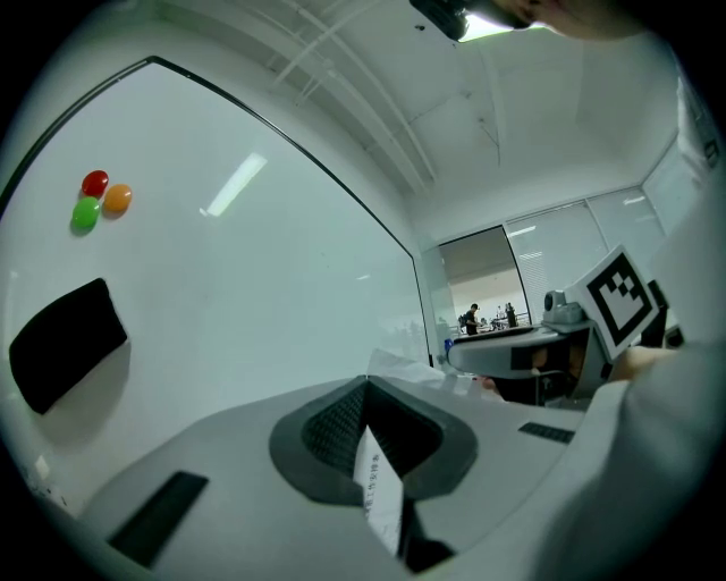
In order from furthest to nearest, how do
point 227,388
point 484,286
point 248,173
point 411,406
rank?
point 484,286 > point 248,173 > point 227,388 > point 411,406

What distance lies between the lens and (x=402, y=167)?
6.554ft

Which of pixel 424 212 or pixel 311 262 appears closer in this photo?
pixel 311 262

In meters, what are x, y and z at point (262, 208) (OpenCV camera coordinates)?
(-0.146, -0.119, 0.213)

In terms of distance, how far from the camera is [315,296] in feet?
0.888

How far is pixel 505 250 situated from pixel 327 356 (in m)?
2.591

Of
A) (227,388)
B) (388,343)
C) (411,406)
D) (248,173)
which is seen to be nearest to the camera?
(411,406)

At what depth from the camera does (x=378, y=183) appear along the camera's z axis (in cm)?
185.6

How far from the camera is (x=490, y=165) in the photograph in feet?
5.899

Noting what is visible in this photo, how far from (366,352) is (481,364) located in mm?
260

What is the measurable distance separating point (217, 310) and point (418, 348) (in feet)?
2.347

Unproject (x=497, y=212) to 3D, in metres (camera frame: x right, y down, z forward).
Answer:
(1.726, -1.000, 1.763)

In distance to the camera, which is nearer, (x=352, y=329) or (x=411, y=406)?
(x=411, y=406)

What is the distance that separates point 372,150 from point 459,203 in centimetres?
139.4

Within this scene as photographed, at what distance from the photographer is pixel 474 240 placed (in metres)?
2.052

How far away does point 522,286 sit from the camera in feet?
5.092

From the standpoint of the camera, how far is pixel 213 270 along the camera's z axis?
14.6 centimetres

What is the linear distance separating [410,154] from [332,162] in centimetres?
149.6

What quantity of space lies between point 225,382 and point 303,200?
1.014 ft

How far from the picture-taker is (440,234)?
7.182 feet

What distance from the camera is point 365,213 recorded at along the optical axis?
0.542m

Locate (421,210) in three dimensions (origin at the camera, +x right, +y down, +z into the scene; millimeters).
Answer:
(882, -1215, 2394)

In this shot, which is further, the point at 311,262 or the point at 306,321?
the point at 311,262
